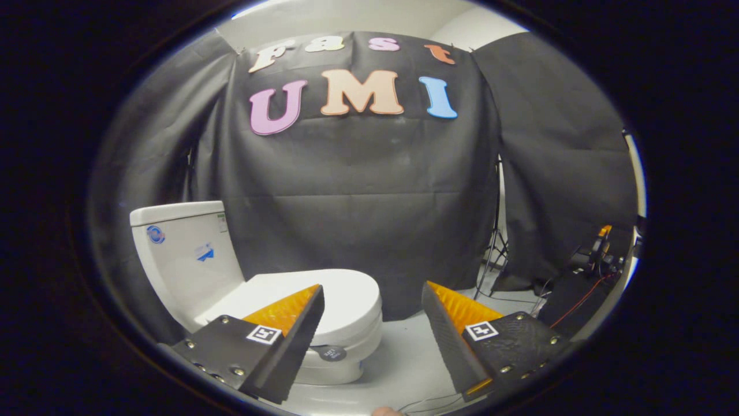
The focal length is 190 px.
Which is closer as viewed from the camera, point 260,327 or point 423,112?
point 260,327

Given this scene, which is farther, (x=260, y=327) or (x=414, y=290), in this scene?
(x=414, y=290)

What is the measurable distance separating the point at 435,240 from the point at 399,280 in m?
0.25

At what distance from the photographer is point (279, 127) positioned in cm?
67.5

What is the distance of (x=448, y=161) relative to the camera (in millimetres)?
733

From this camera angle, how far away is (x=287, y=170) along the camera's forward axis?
0.70 m

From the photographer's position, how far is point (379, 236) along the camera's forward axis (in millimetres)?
749

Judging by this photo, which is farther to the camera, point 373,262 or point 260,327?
point 373,262

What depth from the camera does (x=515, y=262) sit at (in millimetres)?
755

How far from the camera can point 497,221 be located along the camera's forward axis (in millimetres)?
855

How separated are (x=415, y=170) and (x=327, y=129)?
41.7 centimetres

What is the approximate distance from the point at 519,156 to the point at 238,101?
150.4 centimetres

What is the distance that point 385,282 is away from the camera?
2.550ft

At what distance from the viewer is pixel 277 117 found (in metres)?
0.67

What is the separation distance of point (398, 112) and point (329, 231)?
2.140 feet

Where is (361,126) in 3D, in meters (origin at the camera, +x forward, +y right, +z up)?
(0.706, -0.055, 0.423)

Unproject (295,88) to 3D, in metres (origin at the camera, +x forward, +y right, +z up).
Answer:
(0.632, -0.370, 0.684)
